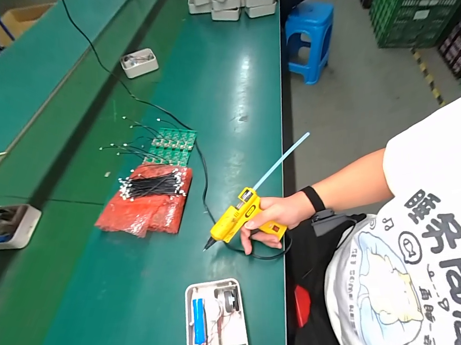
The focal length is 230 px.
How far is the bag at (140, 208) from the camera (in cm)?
55.2
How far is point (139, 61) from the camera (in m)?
0.878
